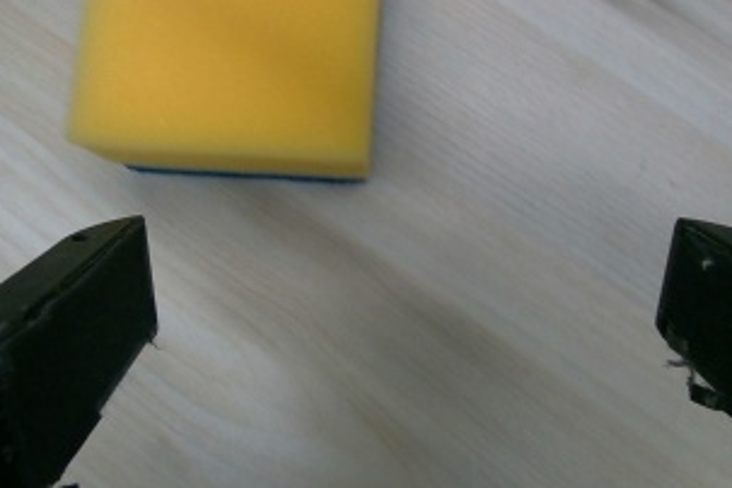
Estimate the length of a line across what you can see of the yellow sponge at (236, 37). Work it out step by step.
Actual size ≈ 6.7 cm
Edge pixels: (83, 29), (375, 46)
Apparent size = √((375 − 83)² + (46 − 29)²) = 292 px
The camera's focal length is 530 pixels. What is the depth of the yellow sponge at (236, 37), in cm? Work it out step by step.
Depth = focal length × actual size ÷ apparent size = 530 × 6.7 ÷ 292 = 12.2 cm
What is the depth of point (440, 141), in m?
0.151
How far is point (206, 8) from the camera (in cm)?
11.8
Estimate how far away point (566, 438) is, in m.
0.140
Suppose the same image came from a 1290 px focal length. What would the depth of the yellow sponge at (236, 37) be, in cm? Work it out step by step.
Depth = focal length × actual size ÷ apparent size = 1290 × 6.7 ÷ 292 = 29.6 cm
